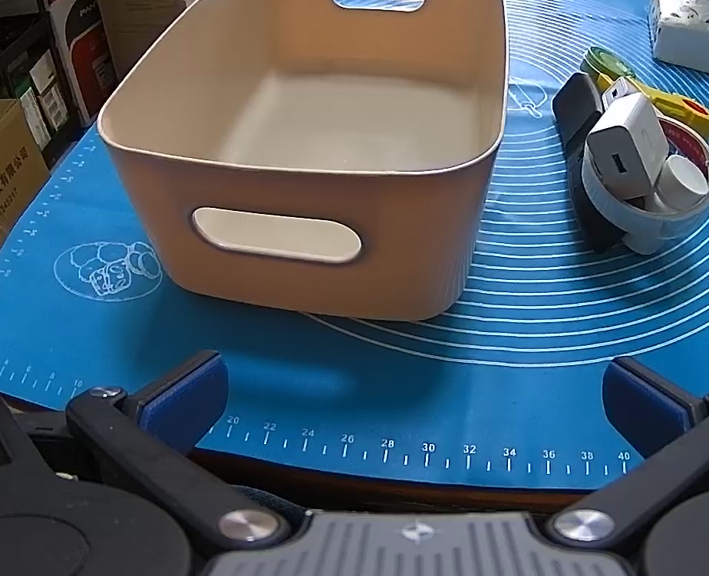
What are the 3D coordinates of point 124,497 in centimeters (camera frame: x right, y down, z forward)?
(-3.0, 2.7, 6.6)

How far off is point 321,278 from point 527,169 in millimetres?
195

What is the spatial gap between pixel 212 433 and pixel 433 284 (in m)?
0.135

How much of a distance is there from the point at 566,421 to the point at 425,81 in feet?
1.038

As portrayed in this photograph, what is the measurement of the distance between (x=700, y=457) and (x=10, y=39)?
1.272m

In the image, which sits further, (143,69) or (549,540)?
(143,69)

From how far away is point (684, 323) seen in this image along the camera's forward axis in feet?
0.982

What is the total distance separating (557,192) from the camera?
37.5 cm

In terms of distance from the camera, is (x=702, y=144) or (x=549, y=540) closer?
(x=549, y=540)

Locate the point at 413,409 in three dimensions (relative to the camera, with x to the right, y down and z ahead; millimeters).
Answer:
(28, 61, 281)

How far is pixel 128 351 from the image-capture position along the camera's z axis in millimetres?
310

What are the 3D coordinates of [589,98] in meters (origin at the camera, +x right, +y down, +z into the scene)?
(0.176, -0.141, 0.388)

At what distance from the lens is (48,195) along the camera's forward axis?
400 millimetres

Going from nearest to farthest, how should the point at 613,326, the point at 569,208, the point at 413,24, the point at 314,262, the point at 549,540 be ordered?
the point at 549,540 → the point at 314,262 → the point at 613,326 → the point at 569,208 → the point at 413,24

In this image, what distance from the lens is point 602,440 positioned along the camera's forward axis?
0.261 meters

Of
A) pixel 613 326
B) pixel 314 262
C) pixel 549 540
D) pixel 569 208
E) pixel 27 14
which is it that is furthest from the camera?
pixel 27 14

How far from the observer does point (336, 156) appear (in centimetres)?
40.6

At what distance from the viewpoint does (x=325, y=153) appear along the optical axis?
1.339 ft

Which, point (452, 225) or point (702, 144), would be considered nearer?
point (452, 225)

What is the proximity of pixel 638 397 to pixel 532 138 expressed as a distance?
0.338 meters

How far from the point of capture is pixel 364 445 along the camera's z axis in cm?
27.1

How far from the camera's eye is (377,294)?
0.288m

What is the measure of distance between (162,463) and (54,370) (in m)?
0.272
